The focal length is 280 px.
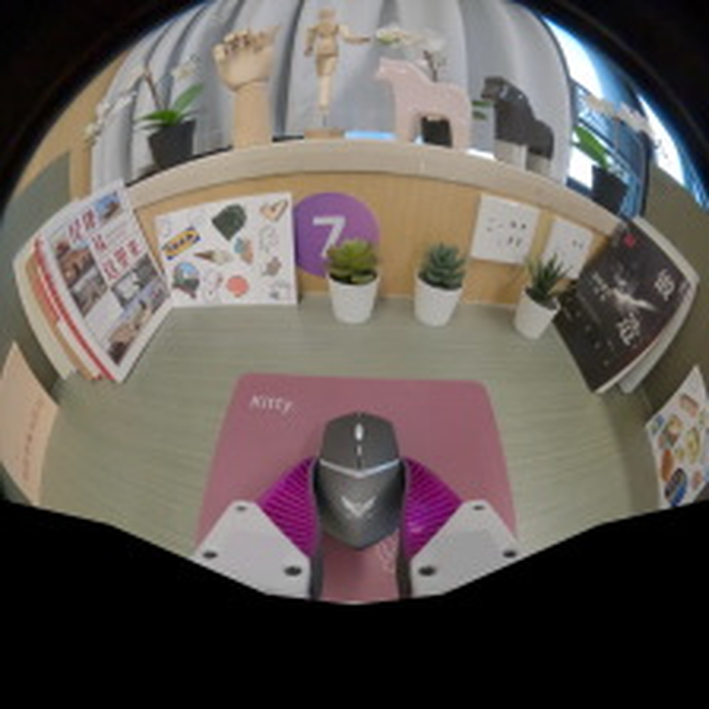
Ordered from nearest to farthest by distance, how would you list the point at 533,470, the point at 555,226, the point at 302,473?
1. the point at 302,473
2. the point at 533,470
3. the point at 555,226

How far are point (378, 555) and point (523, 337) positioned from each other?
1.079 ft

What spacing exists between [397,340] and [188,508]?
28.6 centimetres

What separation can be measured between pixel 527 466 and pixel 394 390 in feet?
0.516

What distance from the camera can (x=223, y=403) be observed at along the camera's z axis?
0.257m

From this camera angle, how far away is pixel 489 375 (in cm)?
29.0

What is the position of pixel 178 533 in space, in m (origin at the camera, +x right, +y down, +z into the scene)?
(-0.152, 0.155, 0.160)

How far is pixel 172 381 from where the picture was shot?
0.272 meters

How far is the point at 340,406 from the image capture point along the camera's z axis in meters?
0.258

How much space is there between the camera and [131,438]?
0.215 m

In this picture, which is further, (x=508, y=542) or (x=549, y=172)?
(x=549, y=172)

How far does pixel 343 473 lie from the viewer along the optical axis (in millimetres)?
128

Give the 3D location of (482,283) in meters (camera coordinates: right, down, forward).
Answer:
(0.183, -0.101, 0.360)

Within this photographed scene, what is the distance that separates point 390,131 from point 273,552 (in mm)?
860

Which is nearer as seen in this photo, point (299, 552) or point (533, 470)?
point (299, 552)

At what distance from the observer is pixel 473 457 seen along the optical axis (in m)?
0.220

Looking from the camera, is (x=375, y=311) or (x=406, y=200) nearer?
(x=406, y=200)

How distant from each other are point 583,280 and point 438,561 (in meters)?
0.454

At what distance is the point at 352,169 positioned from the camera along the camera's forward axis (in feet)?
0.852

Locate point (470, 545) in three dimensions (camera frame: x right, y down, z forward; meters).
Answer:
(0.038, 0.064, 0.069)

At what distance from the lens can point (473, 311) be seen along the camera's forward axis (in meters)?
0.370

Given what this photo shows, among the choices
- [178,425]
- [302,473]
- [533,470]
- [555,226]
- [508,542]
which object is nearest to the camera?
[508,542]

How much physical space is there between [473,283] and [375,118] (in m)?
0.574
